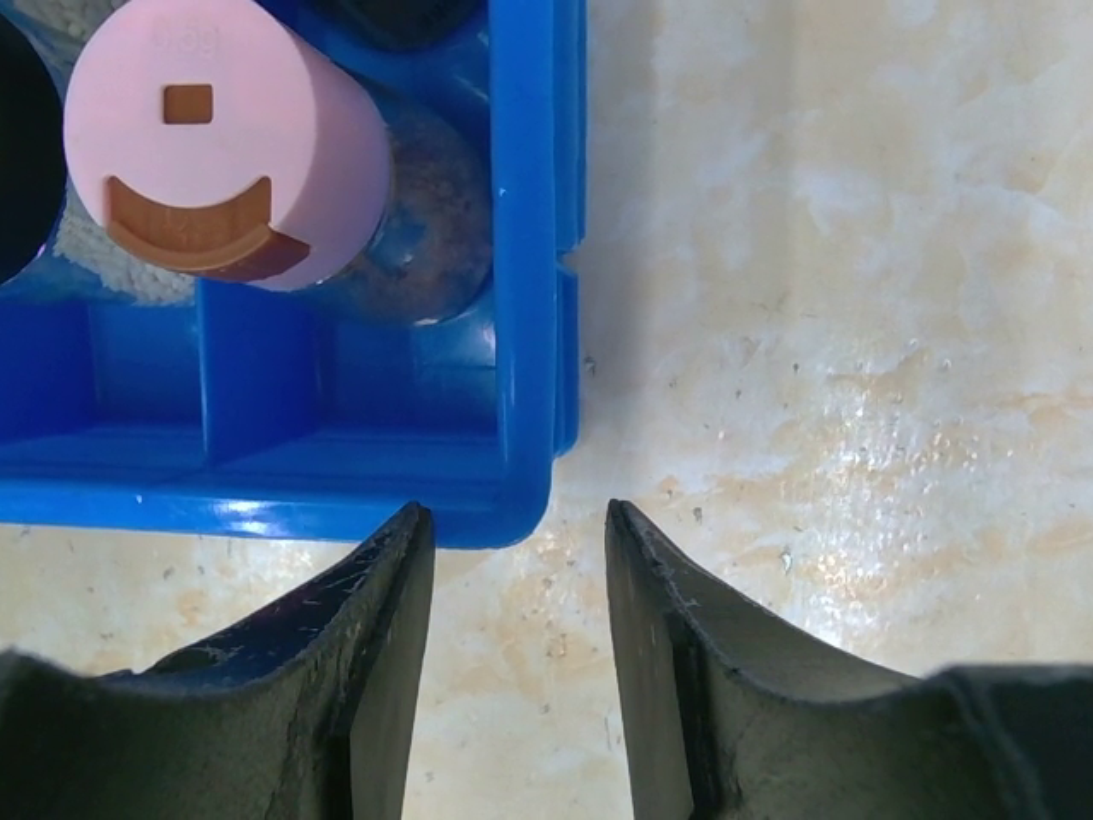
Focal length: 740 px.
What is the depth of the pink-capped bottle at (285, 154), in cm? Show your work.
Actual span ≈ 4.1 cm
Opposite edges: (251, 282), (315, 48)
Span in pixels = sqrt((315 - 251)^2 + (282 - 48)^2) = 243 px
Depth = focal length * actual span / span in pixels = 740 * 4.1 / 243 = 12.5 cm
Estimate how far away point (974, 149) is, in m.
0.201
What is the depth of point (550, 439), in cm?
14.7
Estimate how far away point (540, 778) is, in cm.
25.0
